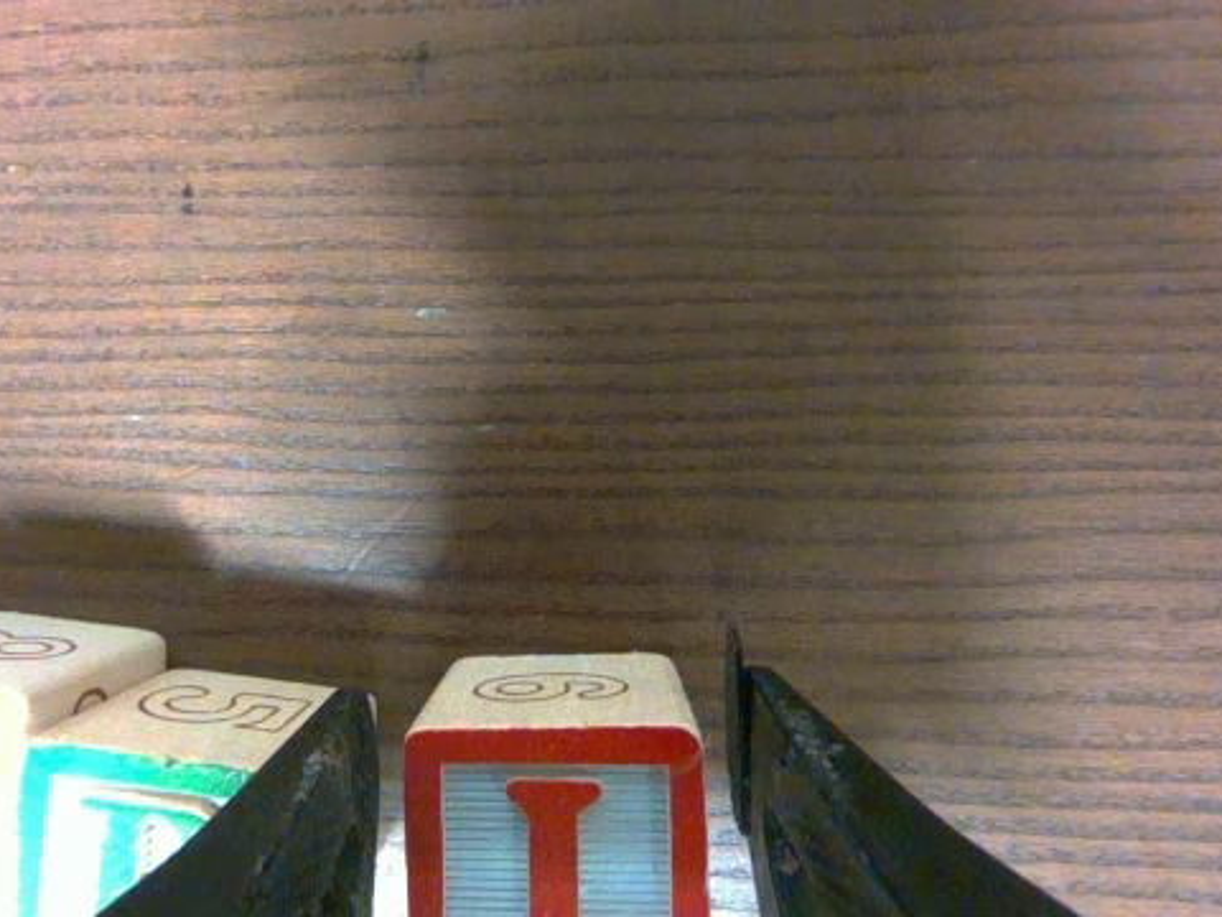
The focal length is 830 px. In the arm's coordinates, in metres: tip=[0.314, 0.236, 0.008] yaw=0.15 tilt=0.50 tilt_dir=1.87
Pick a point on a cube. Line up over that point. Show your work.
Cube: at (556, 775)
Where the gripper would land: (537, 758)
Error right in the image ≈ 0.002 m
Error up in the image ≈ 0.003 m
Image right, in the arm's axes = (cos(yaw), sin(yaw)) = (cos(0.15), sin(0.15)) = (0.989, 0.149)
Image up, in the arm's axes = (-sin(yaw), cos(yaw)) = (-0.149, 0.989)
Move = error right × image right + error up × image up = 0.002 × (0.989, 0.149) + 0.003 × (-0.149, 0.989) = (0.002, 0.003) m
Goal = tip + move = (0.314, 0.236) + (0.002, 0.003) = (0.316, 0.239) m
Distance to move = √(0.002² + 0.003²) = 0.004 m
Lined up before moving (within 0.02 m)? 0.004 < 0.02, so yes
